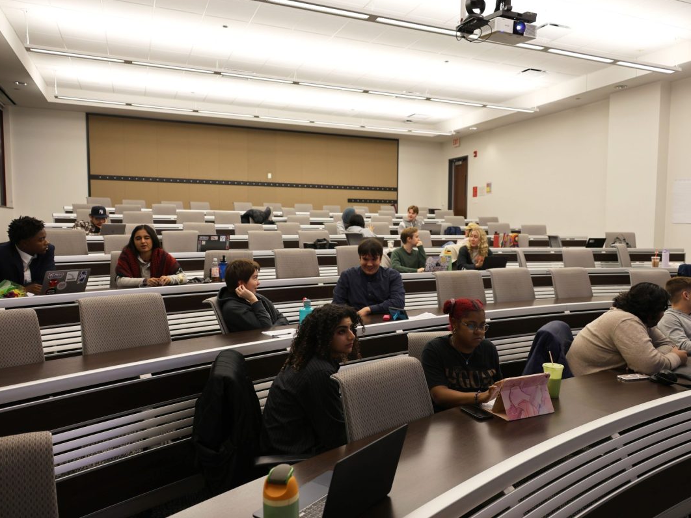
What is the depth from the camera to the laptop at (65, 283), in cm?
381.1
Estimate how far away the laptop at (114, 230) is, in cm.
698.4
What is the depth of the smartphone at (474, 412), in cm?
200.0
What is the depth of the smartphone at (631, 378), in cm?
252.1
